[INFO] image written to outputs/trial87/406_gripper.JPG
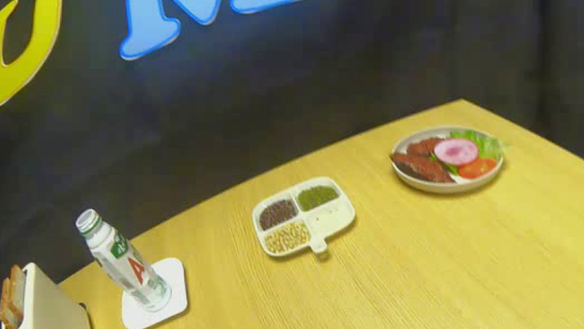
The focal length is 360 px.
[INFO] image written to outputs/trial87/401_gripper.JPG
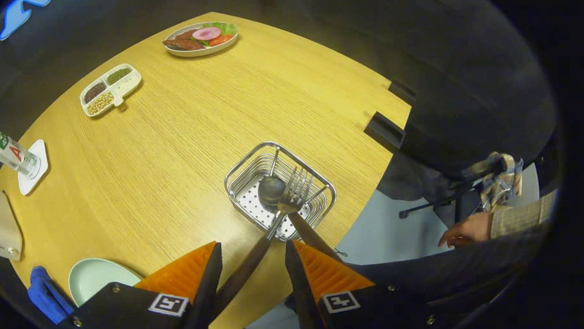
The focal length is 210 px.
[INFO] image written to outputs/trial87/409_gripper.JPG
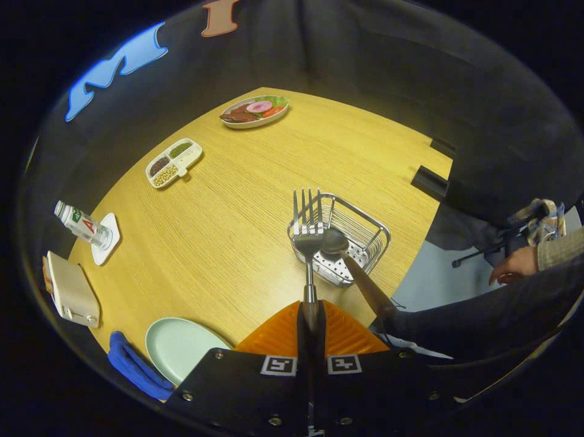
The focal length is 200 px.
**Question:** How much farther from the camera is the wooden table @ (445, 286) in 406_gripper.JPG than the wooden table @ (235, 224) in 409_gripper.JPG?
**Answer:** 57 mm

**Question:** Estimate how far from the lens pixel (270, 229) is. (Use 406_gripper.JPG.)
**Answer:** 576 mm

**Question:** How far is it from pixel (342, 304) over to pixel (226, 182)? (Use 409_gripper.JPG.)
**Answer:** 321 mm

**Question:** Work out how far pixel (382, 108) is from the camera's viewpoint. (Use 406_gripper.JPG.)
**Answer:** 795 mm

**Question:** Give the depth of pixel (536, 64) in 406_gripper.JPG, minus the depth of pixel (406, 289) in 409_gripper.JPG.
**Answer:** -174 mm

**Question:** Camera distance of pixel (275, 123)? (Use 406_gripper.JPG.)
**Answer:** 735 mm

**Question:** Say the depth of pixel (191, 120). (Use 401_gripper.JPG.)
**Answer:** 316 mm

